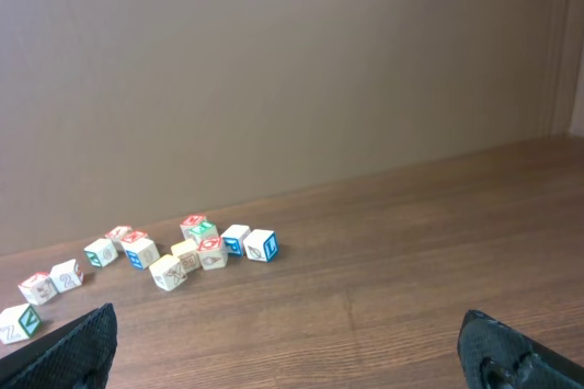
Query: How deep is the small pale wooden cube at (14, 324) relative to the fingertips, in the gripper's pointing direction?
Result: Approximately 22.7 centimeters.
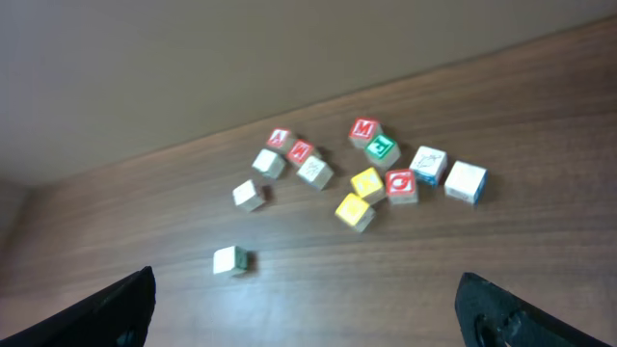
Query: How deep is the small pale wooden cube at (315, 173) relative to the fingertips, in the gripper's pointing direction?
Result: Approximately 29.8 centimeters.
